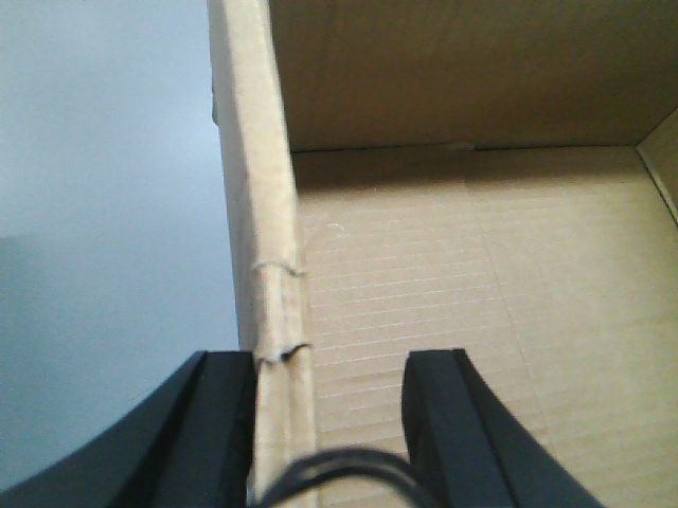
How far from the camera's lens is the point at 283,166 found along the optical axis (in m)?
0.117

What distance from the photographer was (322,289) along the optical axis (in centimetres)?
31.0

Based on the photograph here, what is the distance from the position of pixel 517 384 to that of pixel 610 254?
0.395 ft

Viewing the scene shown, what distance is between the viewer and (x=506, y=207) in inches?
14.10

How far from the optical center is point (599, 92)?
32.9 cm

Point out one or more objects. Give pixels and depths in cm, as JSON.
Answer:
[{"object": "carton floor", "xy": [477, 275], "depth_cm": 32.7}]

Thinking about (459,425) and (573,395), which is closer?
(459,425)

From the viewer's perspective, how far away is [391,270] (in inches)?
12.68

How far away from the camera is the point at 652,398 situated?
31.0 cm

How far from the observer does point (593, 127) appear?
0.369 meters

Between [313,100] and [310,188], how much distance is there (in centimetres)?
6.2

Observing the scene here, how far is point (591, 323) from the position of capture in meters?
0.325

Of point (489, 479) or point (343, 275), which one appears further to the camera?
point (343, 275)

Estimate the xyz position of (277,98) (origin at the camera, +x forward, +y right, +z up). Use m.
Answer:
(0.126, -0.012, 0.032)

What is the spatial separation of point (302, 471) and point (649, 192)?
0.380m

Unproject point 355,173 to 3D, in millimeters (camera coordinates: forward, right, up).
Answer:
(351, 20, 40)

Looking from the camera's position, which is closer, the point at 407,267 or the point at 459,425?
the point at 459,425

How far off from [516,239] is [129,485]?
32.0 cm
